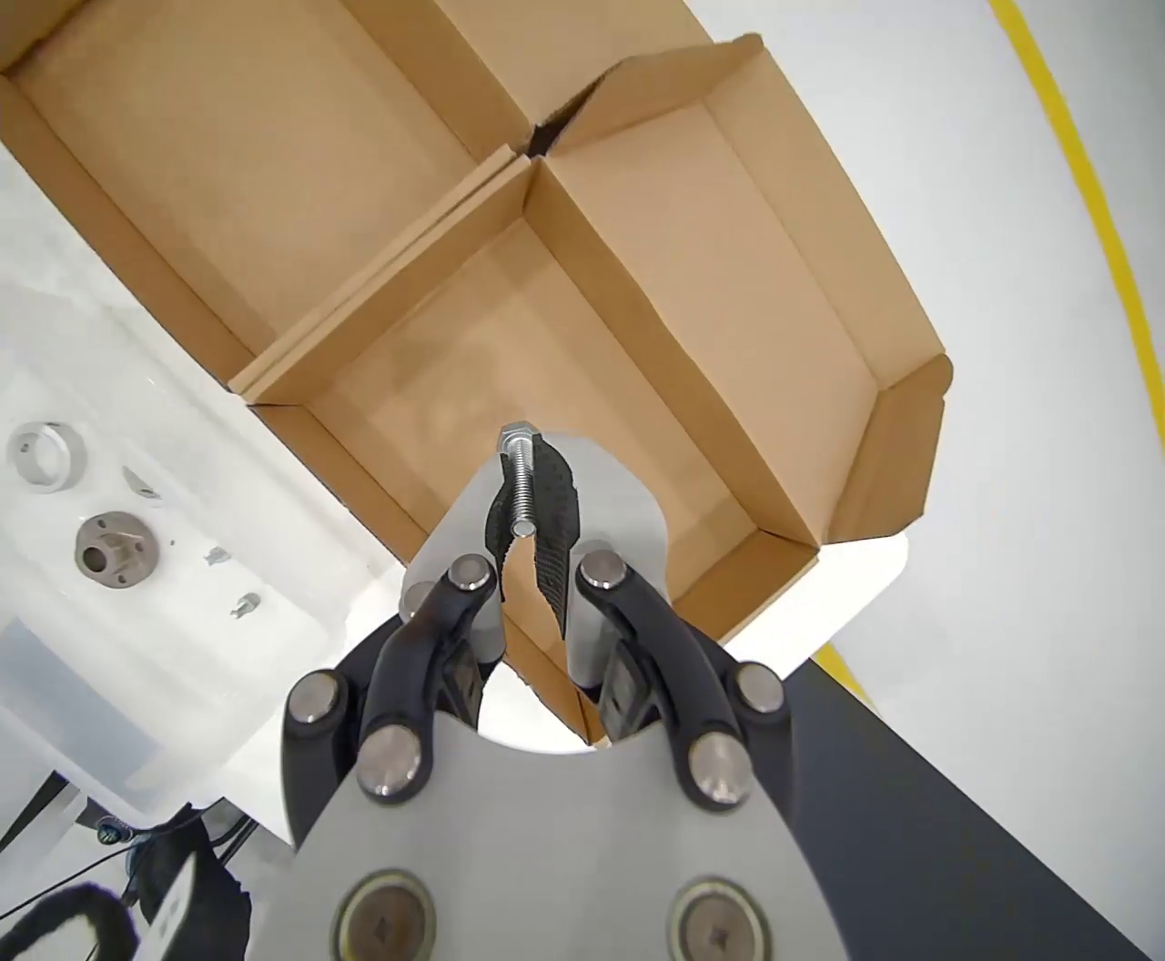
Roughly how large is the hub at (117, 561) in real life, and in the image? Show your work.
Physical size ~ 5.6 cm
Endpoints: (117, 511), (117, 589)
Apparent size = 589 - 511 = 78 px
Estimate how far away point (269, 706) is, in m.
0.34
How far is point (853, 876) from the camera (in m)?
0.62
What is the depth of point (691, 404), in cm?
30.4
